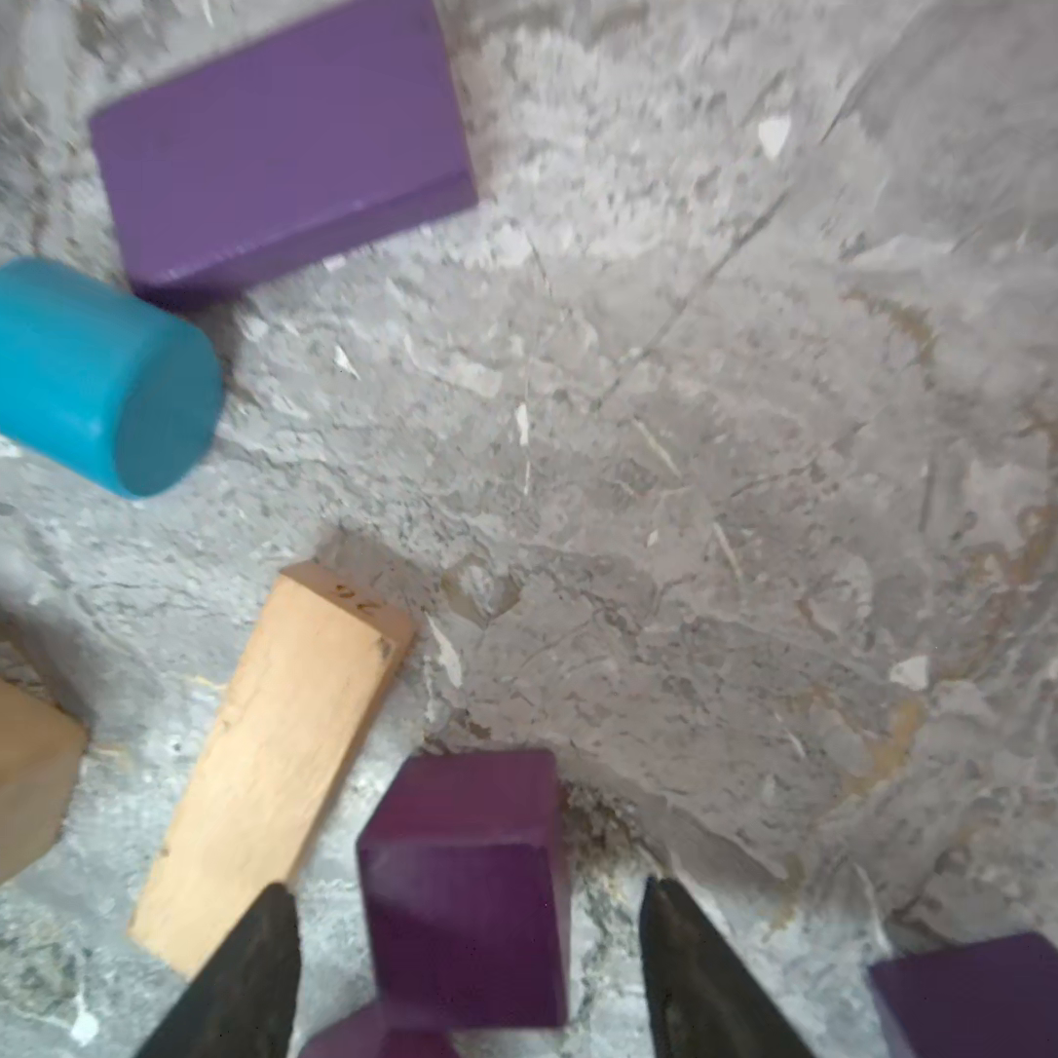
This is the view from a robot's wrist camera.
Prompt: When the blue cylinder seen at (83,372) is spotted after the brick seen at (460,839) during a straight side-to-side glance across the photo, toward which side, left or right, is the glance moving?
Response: left

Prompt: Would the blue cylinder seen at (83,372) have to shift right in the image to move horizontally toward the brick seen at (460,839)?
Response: yes

